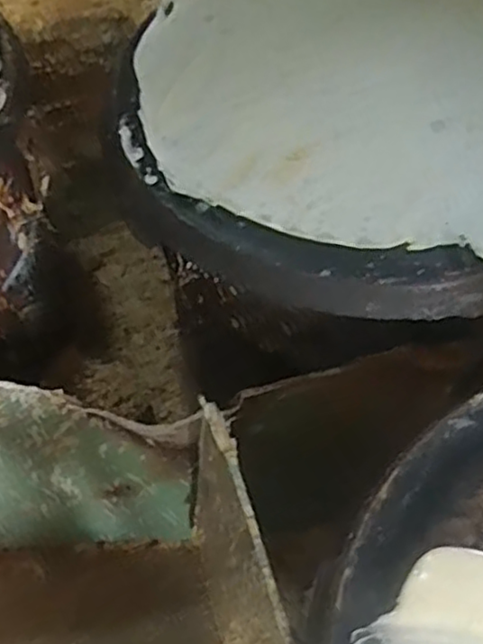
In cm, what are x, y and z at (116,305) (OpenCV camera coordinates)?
(-25.8, -3.0, 142.8)

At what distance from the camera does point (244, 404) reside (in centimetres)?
90.0

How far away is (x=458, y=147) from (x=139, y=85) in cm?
38.3

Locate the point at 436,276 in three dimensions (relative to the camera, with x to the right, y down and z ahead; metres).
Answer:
(0.201, -0.045, 0.689)

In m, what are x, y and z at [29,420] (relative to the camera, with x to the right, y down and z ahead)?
(-0.280, 0.132, 0.899)

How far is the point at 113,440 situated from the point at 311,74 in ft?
1.774

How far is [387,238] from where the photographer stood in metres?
0.716

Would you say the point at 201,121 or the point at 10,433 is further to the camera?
the point at 10,433

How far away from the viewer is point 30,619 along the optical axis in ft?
3.932

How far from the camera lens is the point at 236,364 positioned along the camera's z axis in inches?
35.96

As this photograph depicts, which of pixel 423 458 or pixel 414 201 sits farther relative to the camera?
pixel 414 201

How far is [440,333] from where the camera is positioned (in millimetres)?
789

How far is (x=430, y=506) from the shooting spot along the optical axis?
54.3 cm

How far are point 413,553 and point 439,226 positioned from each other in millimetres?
354

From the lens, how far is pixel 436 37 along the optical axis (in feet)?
2.743

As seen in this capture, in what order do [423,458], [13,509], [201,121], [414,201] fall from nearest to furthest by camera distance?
[423,458] → [414,201] → [201,121] → [13,509]

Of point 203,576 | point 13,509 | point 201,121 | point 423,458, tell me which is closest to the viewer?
point 423,458

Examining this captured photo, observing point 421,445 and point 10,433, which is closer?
point 421,445

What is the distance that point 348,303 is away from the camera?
0.694 meters

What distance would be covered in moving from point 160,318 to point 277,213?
0.709 meters

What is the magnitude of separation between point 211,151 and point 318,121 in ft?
0.411

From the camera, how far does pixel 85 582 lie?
122.7cm

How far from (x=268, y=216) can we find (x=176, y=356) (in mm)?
664
